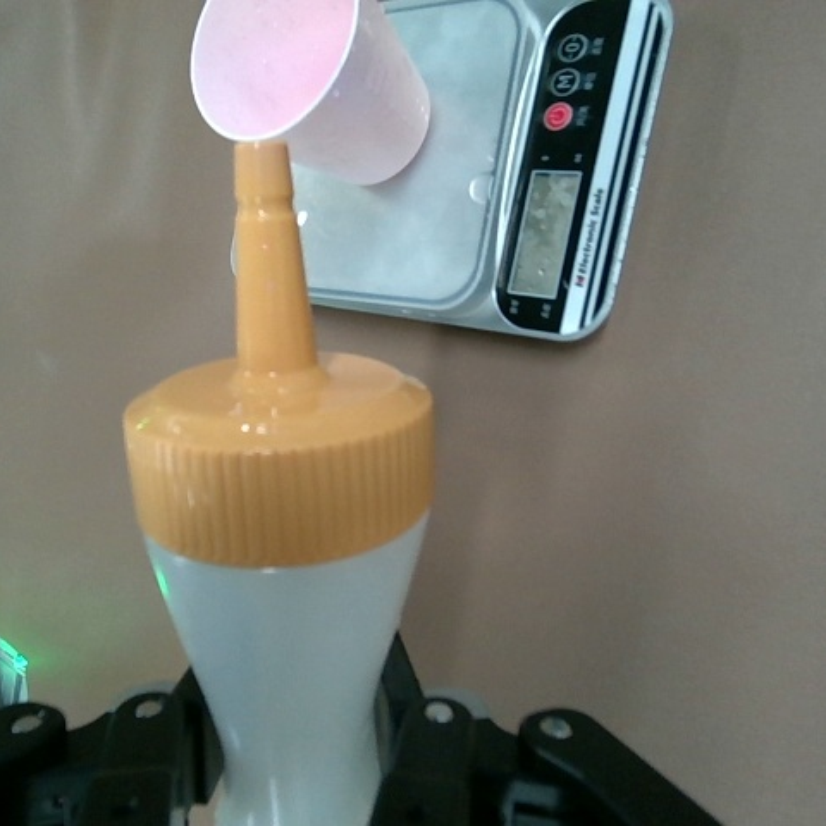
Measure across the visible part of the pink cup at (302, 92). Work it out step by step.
True size ≈ 9.9 cm
Edge pixels: (193, 92), (427, 92)
Size in pixels = 427 − 193 = 234 px
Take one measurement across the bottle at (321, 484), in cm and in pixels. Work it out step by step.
True size ≈ 4.2 cm
Edge pixels: (133, 484), (431, 484)
Size in pixels = 431 − 133 = 298 px
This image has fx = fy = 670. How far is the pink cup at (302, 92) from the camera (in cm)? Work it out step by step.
Distance from the camera = focal length × true size / size in pixels = 670 × 9.9 / 234 = 28.3 cm
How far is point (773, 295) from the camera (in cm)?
25.9
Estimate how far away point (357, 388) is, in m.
0.093
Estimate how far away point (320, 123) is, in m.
0.237
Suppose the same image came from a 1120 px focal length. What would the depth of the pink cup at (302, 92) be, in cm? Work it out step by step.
Distance from the camera = focal length × true size / size in pixels = 1120 × 9.9 / 234 = 47.4 cm
